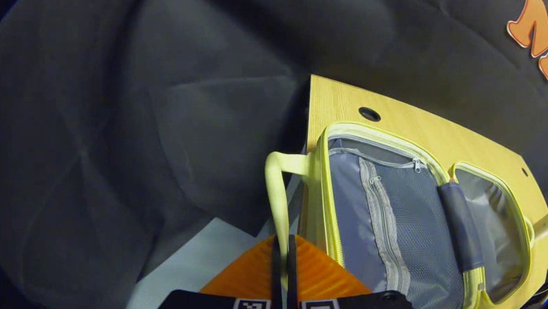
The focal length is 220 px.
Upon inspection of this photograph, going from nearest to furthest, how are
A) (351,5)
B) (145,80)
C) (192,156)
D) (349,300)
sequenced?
(349,300) → (351,5) → (145,80) → (192,156)

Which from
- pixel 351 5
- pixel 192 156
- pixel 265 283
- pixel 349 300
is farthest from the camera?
pixel 192 156

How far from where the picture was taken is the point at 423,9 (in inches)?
11.03

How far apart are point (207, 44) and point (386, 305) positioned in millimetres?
516

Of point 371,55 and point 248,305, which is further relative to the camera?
point 371,55

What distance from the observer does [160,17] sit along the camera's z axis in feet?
1.091

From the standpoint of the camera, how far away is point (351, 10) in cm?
34.3

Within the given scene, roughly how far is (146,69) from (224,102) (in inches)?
8.45

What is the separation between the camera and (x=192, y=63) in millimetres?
430

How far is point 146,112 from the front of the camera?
1.500 feet

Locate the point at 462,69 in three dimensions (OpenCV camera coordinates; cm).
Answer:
(49.4, -25.3, 37.2)

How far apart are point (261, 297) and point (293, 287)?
0.66 inches

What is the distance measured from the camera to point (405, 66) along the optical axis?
436 mm

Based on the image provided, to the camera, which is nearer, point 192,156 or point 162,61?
point 162,61

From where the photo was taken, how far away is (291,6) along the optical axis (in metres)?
0.361

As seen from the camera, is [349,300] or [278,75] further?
[278,75]

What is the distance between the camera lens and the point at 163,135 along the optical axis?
19.78 inches

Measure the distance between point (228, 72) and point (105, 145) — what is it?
37.6 cm

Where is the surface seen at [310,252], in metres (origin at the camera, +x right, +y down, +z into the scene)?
(0.020, 0.065, 0.115)

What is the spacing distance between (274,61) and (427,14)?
0.384 meters

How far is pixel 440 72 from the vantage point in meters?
0.412

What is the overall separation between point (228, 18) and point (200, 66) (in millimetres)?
140

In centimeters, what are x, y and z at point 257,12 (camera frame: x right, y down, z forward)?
(-3.9, -33.4, 36.7)
